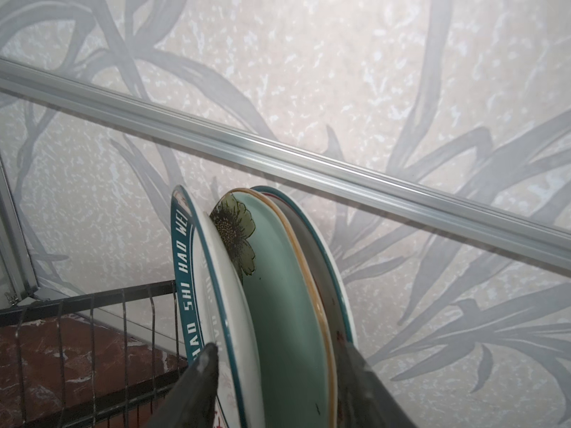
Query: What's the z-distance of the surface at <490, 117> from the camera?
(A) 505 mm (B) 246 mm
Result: (B) 246 mm
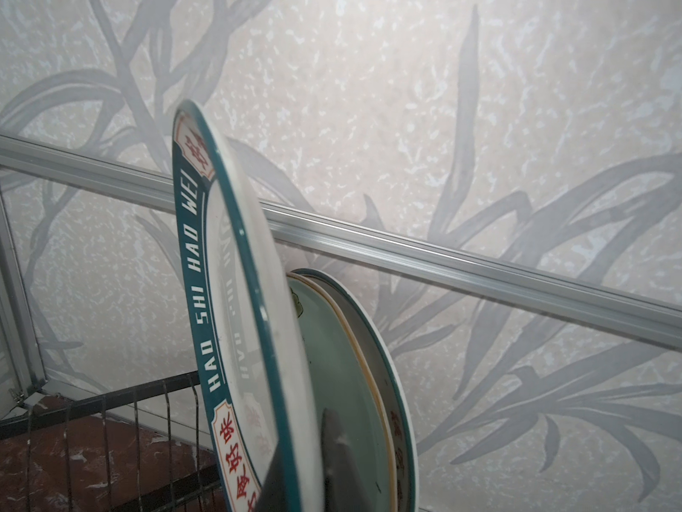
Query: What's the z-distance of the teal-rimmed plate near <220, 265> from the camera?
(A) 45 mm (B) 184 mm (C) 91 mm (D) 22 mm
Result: (B) 184 mm
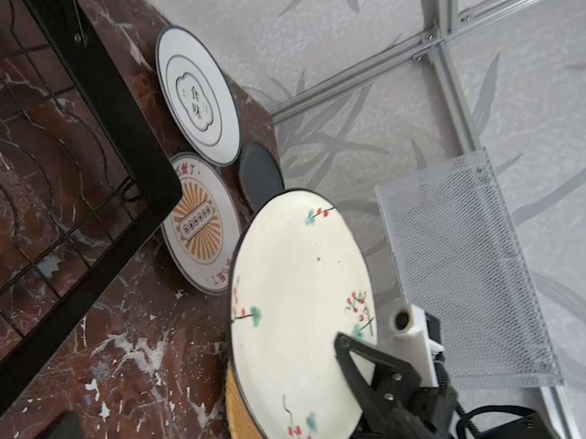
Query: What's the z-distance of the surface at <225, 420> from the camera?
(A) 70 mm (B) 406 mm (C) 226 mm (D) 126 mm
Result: (B) 406 mm
